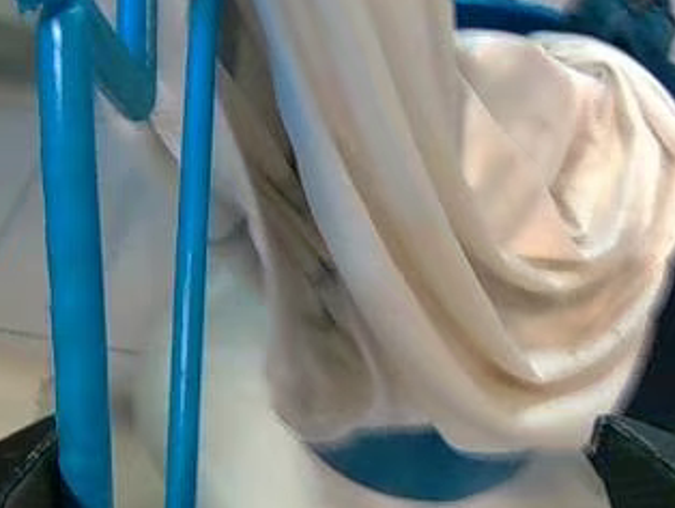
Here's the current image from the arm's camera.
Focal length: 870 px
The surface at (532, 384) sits 13 inches from the camera.
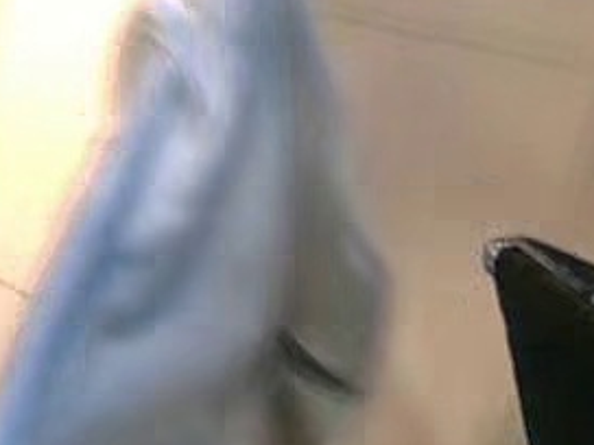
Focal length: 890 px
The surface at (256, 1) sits 6 inches from the camera.
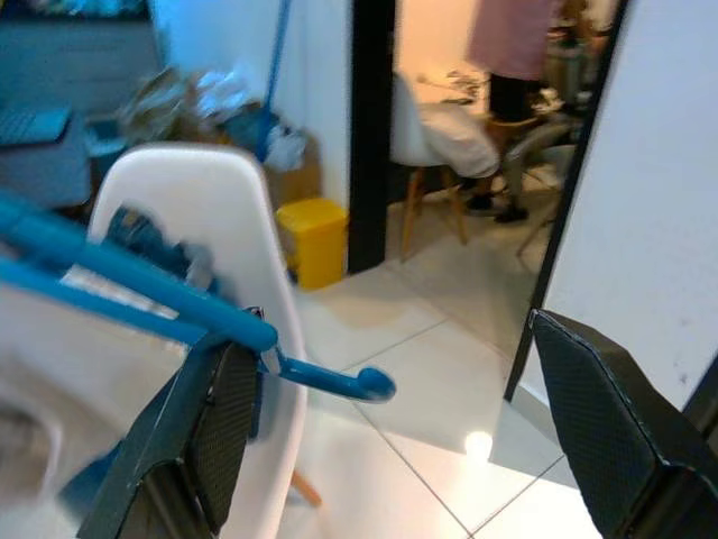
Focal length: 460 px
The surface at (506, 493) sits 40 inches from the camera.
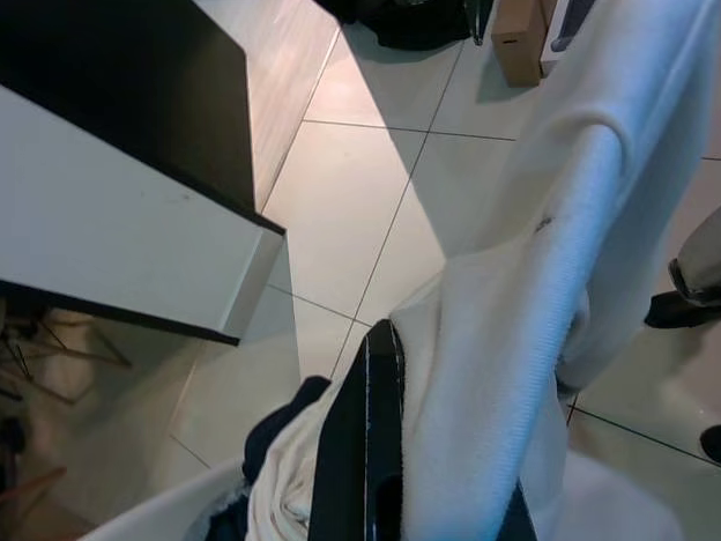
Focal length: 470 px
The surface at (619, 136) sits 3 inches from the camera.
